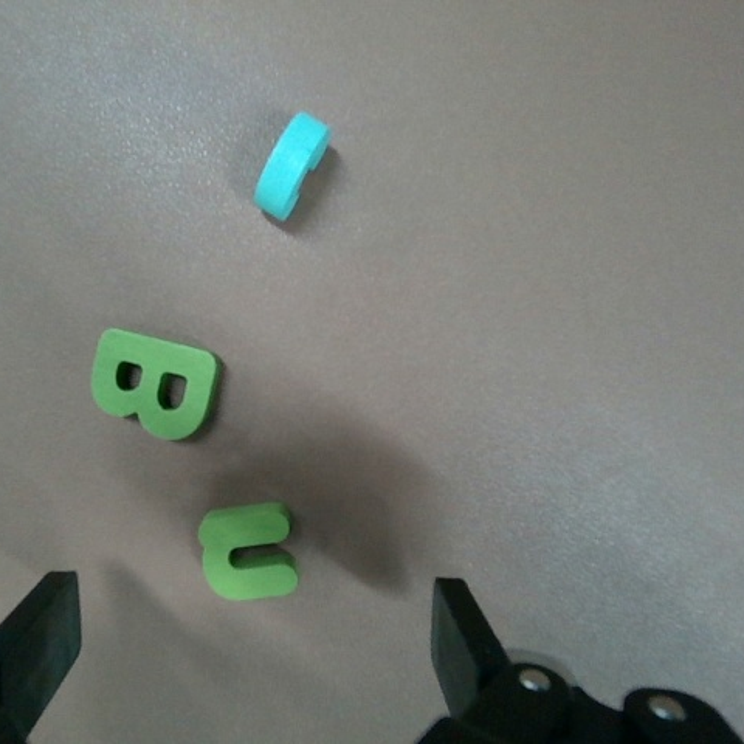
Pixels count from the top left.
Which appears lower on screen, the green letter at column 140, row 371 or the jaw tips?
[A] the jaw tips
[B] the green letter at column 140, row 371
A
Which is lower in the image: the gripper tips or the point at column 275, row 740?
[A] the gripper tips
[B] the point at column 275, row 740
B
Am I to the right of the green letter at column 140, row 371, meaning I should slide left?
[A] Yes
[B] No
A
